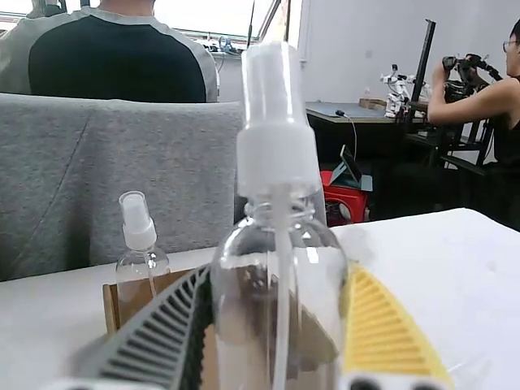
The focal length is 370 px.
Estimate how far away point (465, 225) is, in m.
0.602
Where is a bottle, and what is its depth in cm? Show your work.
Location: (145, 263)
Edge pixels: (121, 258), (167, 258)
Apparent size = 167 - 121 = 46 px
True size ~ 3.7 cm
Depth = focal length * true size / apparent size = 370 * 3.7 / 46 = 29.8 cm
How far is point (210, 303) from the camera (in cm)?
11.3
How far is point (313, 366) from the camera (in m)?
0.105
